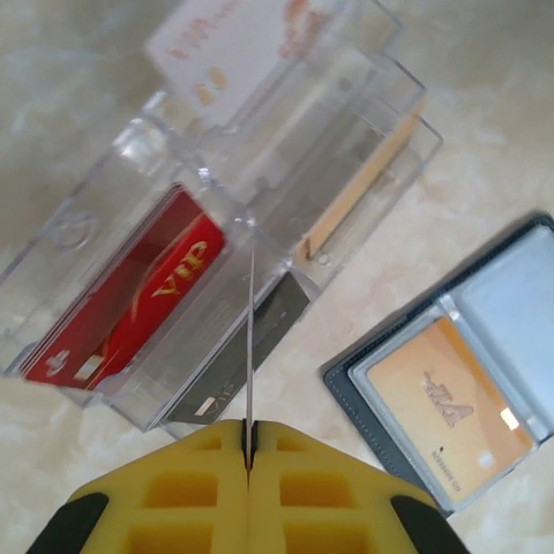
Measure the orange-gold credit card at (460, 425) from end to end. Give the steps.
Actual size ≈ 8.7 cm
Endpoints: (404, 343), (496, 476)
Size in the image = √((496 − 404)² + (476 − 343)²) = 162 px
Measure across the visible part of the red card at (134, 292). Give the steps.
Actual size ≈ 8.4 cm
Endpoints: (57, 384), (203, 212)
Size in the image = √((203 − 57)² + (384 − 212)²) = 226 px
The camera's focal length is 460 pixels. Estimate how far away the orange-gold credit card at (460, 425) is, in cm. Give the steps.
Depth = focal length × actual size / size in the image = 460 × 8.7 / 162 = 24.7 cm
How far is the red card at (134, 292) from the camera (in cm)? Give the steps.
Depth = focal length × actual size / size in the image = 460 × 8.4 / 226 = 17.1 cm
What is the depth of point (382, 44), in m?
0.199
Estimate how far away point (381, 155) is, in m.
0.207
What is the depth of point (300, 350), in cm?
25.0
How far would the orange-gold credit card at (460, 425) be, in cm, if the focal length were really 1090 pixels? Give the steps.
Depth = focal length × actual size / size in the image = 1090 × 8.7 / 162 = 58.5 cm
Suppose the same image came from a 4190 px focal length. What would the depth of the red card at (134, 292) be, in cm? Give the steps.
Depth = focal length × actual size / size in the image = 4190 × 8.4 / 226 = 155.7 cm
